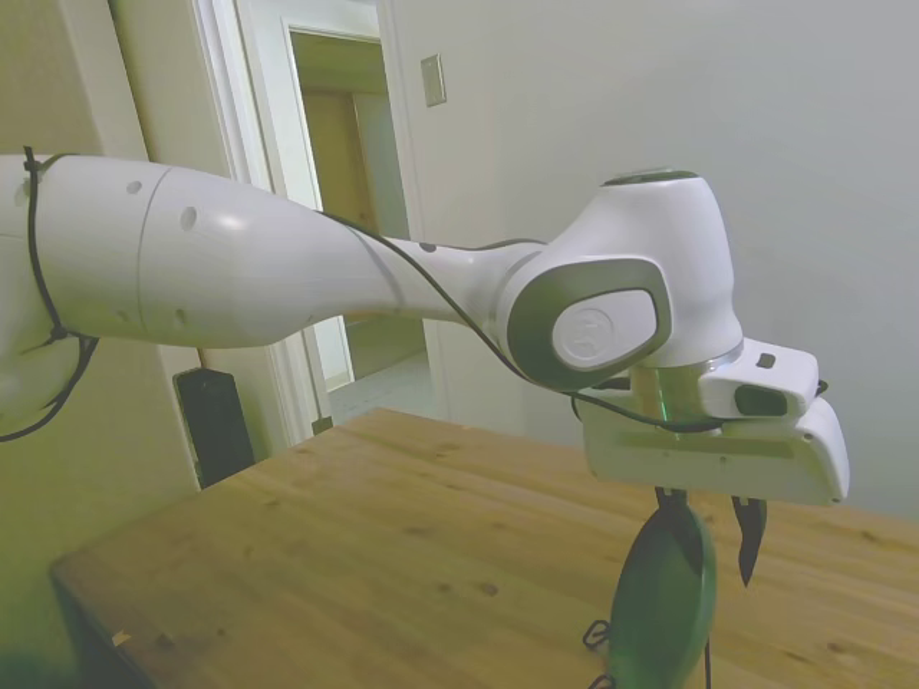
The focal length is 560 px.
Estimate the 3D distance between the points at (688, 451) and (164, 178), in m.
0.409
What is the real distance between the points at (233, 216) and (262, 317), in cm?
6.0
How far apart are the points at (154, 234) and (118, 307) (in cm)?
5.0
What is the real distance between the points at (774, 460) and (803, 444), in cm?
2.5
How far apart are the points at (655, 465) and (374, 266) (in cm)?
28.1
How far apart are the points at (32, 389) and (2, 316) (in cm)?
6.4
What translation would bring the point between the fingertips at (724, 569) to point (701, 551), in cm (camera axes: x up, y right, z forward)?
0.9, -1.3, 1.6
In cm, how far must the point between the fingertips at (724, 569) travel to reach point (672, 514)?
6.8
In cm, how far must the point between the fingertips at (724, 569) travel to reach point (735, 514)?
7.4
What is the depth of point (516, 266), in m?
0.397
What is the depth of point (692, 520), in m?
0.494
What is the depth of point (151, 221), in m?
0.301
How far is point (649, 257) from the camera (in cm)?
36.7
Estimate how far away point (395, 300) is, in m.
0.452
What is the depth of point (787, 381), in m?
0.376
